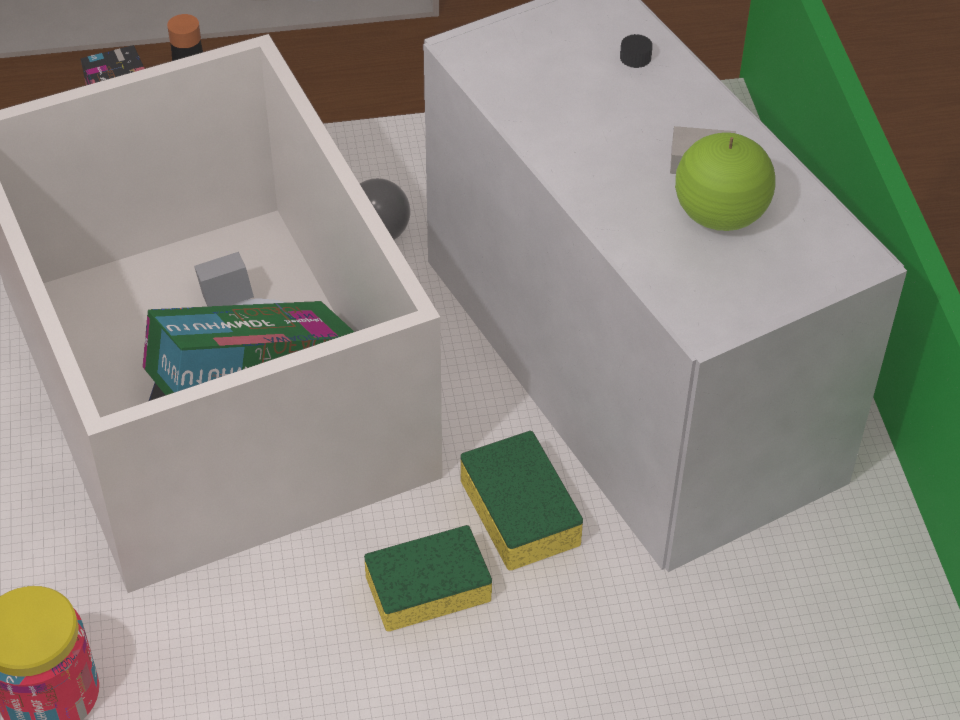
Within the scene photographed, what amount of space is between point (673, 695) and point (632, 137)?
47.2 cm

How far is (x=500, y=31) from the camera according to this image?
164.3 cm

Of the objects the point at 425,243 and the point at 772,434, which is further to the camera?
the point at 425,243

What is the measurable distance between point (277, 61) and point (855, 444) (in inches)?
25.20

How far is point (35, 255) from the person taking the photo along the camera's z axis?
1786 mm

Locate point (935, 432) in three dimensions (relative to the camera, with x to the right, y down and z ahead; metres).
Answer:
(0.396, 0.063, 1.581)

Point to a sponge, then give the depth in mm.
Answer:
(428,578), 1552 mm

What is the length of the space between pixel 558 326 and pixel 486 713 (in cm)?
34.2

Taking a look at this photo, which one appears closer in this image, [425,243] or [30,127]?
[30,127]

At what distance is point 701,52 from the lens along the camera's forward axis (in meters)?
3.31

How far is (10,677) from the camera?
1422mm

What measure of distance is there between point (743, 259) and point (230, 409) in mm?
430

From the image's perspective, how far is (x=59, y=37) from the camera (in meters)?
3.30

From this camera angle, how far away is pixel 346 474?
1.60m

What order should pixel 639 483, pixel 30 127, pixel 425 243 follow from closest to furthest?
1. pixel 639 483
2. pixel 30 127
3. pixel 425 243

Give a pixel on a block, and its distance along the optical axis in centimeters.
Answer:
(224, 280), 175.0 centimeters

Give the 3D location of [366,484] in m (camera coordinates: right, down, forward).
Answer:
(-0.101, 0.111, 1.621)

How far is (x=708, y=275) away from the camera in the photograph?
4.747 feet

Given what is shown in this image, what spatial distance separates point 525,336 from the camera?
5.515ft
